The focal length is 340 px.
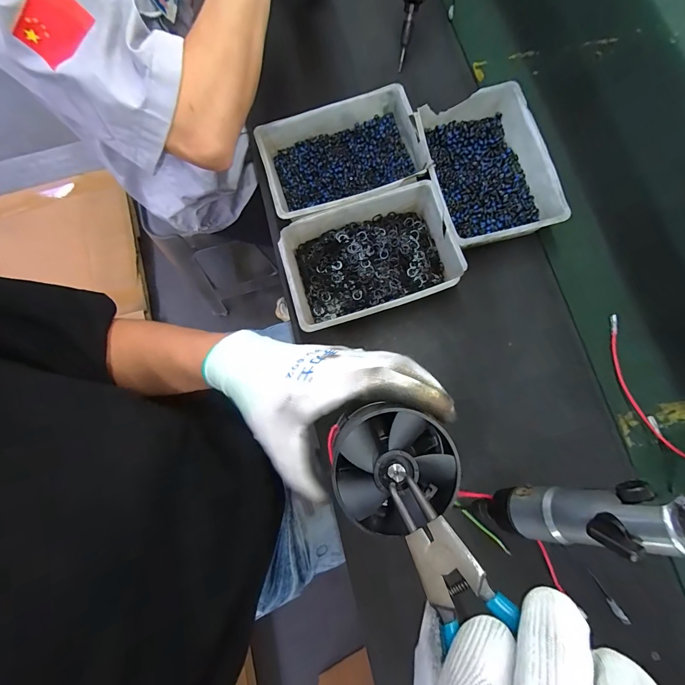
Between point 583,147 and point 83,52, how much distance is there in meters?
0.68

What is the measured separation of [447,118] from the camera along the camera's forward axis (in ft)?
1.51

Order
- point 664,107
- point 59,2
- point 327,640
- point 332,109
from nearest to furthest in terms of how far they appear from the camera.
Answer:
point 59,2 < point 332,109 < point 664,107 < point 327,640

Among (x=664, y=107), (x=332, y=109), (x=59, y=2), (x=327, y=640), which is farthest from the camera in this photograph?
(x=327, y=640)

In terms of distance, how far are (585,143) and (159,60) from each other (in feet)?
2.03

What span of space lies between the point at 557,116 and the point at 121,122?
620 millimetres

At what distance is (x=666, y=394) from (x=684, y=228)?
0.32 m

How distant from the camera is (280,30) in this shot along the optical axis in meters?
0.58

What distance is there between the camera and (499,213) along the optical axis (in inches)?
17.41

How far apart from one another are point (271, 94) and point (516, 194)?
53.8cm

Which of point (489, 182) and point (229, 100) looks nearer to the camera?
point (229, 100)

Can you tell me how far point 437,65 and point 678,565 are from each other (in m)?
0.71

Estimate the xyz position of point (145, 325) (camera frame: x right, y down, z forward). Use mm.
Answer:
(-211, -19, 361)

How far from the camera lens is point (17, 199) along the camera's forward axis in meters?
1.31

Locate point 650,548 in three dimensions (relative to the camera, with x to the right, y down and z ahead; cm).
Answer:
(19.0, 12.7, 21.0)

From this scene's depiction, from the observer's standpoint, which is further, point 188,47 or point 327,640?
point 327,640

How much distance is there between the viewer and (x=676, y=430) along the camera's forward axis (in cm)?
40.0

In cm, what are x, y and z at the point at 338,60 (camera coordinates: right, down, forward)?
(-0.8, -55.0, 64.6)

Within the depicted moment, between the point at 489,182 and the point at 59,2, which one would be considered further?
the point at 489,182

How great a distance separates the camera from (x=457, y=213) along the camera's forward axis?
45.0cm

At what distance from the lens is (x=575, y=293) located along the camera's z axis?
1.409 ft

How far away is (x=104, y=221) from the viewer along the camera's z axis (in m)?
1.41

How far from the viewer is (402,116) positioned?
444 millimetres
